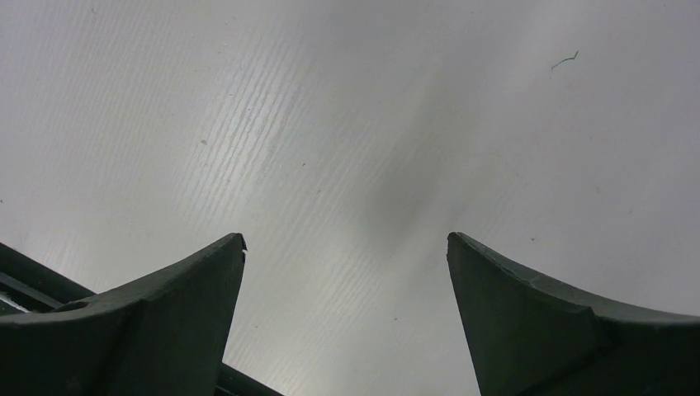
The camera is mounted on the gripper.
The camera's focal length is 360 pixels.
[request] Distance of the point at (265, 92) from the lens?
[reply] 22.8 cm
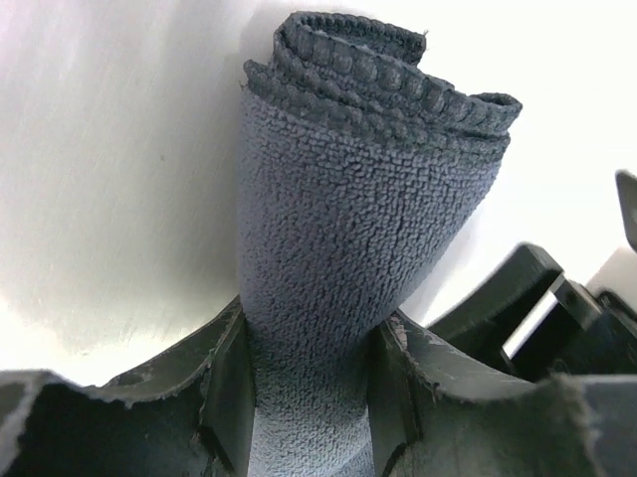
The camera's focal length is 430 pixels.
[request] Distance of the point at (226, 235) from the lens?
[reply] 13.3 cm
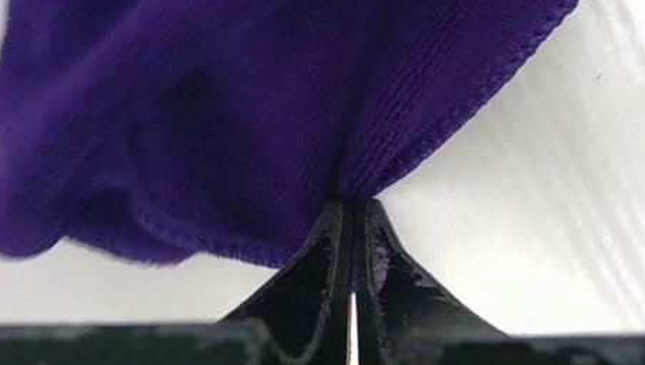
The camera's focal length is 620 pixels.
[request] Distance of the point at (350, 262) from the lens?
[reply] 10.4 cm
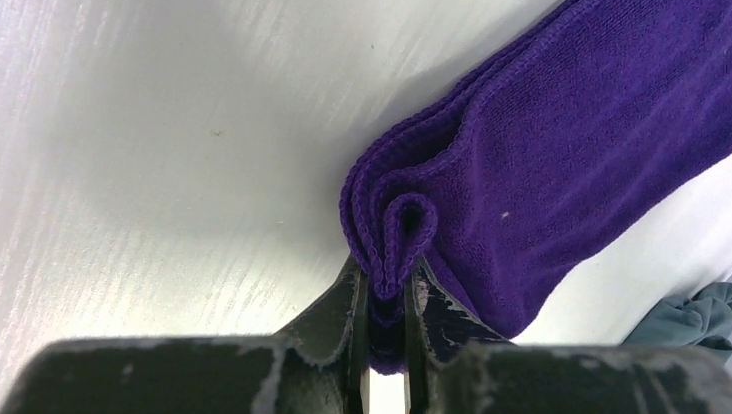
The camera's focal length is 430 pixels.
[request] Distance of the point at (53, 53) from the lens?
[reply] 8.5 cm
